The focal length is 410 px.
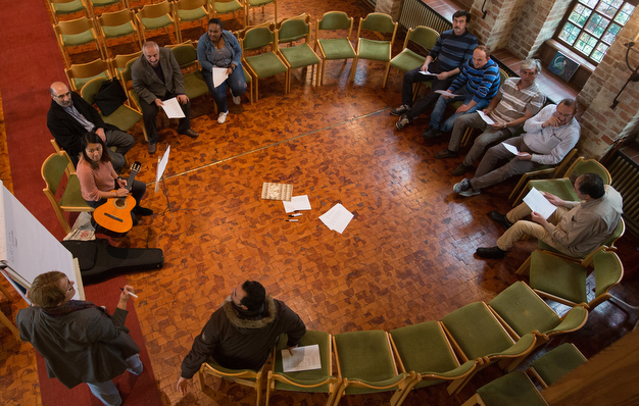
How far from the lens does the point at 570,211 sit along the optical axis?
13.4 feet

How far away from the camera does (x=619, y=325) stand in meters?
4.27

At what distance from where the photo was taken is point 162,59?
16.5ft

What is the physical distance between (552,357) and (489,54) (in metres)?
4.25

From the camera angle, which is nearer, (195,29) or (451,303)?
(451,303)

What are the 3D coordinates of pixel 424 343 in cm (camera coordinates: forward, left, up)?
(355, -90, -121)

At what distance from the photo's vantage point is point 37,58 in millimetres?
6423

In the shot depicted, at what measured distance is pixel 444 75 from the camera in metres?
5.81

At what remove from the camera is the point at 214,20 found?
518 cm

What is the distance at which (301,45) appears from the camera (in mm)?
6413

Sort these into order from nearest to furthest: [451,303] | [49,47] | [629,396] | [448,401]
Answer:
[629,396] → [448,401] → [451,303] → [49,47]

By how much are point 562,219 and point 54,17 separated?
769cm

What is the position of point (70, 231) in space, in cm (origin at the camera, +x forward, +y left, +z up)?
(446, 269, -30)

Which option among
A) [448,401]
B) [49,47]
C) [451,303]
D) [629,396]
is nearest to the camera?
[629,396]

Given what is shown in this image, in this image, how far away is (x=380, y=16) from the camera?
6.55 metres

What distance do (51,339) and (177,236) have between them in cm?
206

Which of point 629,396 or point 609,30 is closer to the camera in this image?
point 629,396

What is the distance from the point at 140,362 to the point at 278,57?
14.8 ft

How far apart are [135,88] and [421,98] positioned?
412 centimetres

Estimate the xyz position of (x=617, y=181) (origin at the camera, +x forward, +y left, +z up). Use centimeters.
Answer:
(500, -363, 27)

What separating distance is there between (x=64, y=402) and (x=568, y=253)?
4.83 metres

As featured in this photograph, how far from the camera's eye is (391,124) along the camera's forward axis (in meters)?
6.11
